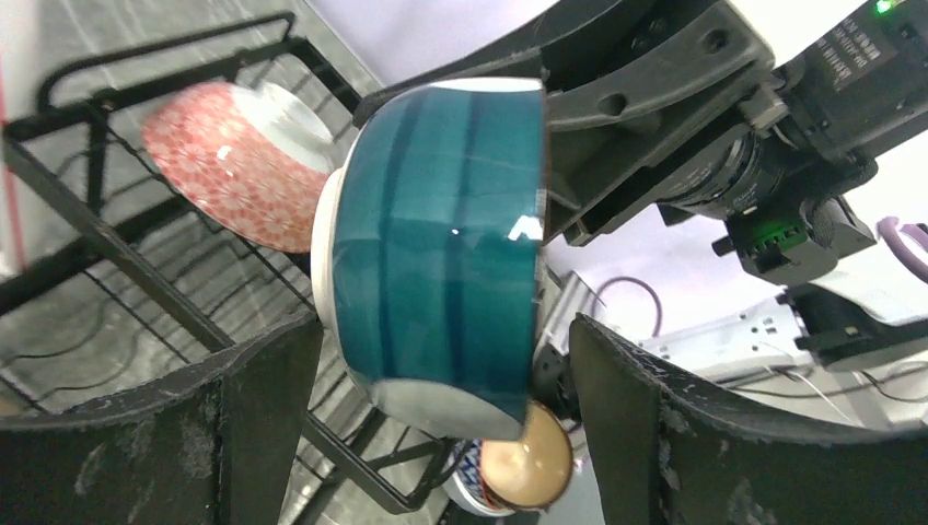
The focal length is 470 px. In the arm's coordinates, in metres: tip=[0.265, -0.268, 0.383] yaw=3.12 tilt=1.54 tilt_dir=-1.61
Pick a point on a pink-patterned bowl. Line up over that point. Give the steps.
Pink-patterned bowl: pixel (236, 139)
Spot straight below the gripper: (202, 501)
Offset right in the picture ≈ -0.076 m (measured parallel to the ground, though from here the point appears right of the landing spot)
Offset up in the picture ≈ 0.114 m
Picture right, in the arm's axes = (cos(yaw), sin(yaw)) = (cos(3.12), sin(3.12)) = (-1.000, 0.022)
Picture up, in the arm's axes = (-sin(yaw), cos(yaw)) = (-0.022, -1.000)
Move = offset right * picture right + offset up * picture up = -0.076 * (-1.000, 0.022) + 0.114 * (-0.022, -1.000) = (0.073, -0.116) m
New position = tip + move = (0.265, -0.268) + (0.073, -0.116) = (0.338, -0.384) m
Length of the move = sqrt(0.073^2 + (-0.116)^2) = 0.137 m
Lined up before the move (within 0.02 m)? 0.137 >= 0.02, so no
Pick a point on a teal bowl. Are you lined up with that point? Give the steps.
Teal bowl: pixel (430, 224)
Spot straight below the gripper: (202, 501)
Offset right in the picture ≈ -0.031 m (measured parallel to the ground, though from here the point appears right of the landing spot)
Offset up in the picture ≈ -0.008 m (measured parallel to the ground, though from here the point appears above the landing spot)
Picture right, in the arm's axes = (cos(yaw), sin(yaw)) = (cos(3.12), sin(3.12)) = (-1.000, 0.022)
Picture up, in the arm's axes = (-sin(yaw), cos(yaw)) = (-0.022, -1.000)
Move = offset right * picture right + offset up * picture up = -0.031 * (-1.000, 0.022) + (-0.008) * (-0.022, -1.000) = (0.031, 0.007) m
New position = tip + move = (0.265, -0.268) + (0.031, 0.007) = (0.296, -0.261) m
Length of the move = sqrt(0.031^2 + 0.007^2) = 0.032 m
Lined up (within 0.02 m)? 0.032 >= 0.02, so no
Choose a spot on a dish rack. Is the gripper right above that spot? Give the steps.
Dish rack: pixel (159, 287)
Spot straight below the gripper: (202, 501)
Offset right in the picture ≈ -0.081 m
Offset up in the picture ≈ 0.043 m
Picture right, in the arm's axes = (cos(yaw), sin(yaw)) = (cos(3.12), sin(3.12)) = (-1.000, 0.022)
Picture up, in the arm's axes = (-sin(yaw), cos(yaw)) = (-0.022, -1.000)
Move = offset right * picture right + offset up * picture up = -0.081 * (-1.000, 0.022) + 0.043 * (-0.022, -1.000) = (0.080, -0.045) m
New position = tip + move = (0.265, -0.268) + (0.080, -0.045) = (0.345, -0.313) m
Length of the move = sqrt(0.080^2 + (-0.045)^2) = 0.092 m
Lined up (within 0.02 m)? 0.092 >= 0.02, so no
